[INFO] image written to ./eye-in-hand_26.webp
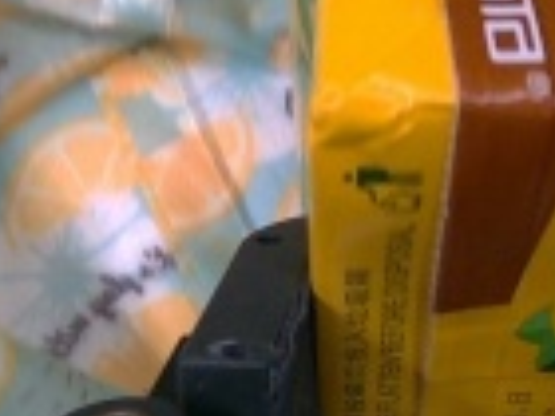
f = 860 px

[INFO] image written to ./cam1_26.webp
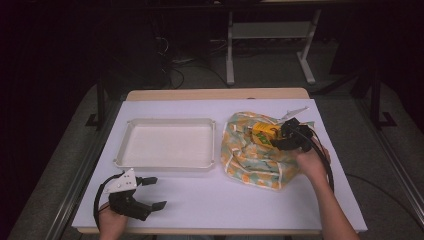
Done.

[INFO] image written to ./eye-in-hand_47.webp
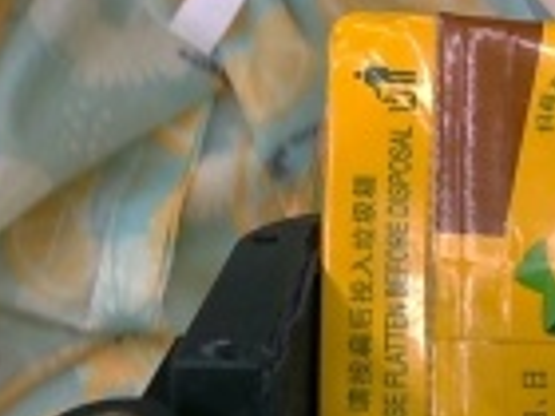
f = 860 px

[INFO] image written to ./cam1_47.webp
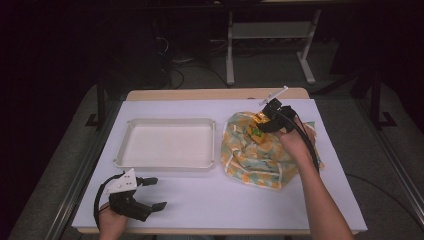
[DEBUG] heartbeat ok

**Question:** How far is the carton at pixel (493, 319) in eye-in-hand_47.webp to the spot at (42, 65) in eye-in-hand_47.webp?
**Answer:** 10.9 centimetres

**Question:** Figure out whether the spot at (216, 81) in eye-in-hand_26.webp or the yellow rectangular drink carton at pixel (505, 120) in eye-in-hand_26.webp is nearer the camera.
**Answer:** the yellow rectangular drink carton at pixel (505, 120) in eye-in-hand_26.webp

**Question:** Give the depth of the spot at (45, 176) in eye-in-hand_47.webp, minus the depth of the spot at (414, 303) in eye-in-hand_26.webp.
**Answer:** 8.5 centimetres

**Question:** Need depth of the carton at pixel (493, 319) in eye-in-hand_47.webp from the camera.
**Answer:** 9.2 centimetres

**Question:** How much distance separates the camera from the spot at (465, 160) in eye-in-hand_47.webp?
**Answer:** 9.7 centimetres

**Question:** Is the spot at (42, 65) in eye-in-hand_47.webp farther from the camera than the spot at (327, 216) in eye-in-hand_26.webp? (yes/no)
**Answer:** yes

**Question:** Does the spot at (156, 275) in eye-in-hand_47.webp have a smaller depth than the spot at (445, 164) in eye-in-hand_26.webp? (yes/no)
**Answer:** no

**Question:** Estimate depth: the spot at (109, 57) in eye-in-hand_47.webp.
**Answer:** 17.9 centimetres

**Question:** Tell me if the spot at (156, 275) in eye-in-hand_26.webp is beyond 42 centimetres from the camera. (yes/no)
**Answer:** no

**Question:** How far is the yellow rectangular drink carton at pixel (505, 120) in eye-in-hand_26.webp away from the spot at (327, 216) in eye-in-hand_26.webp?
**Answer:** 1.8 centimetres

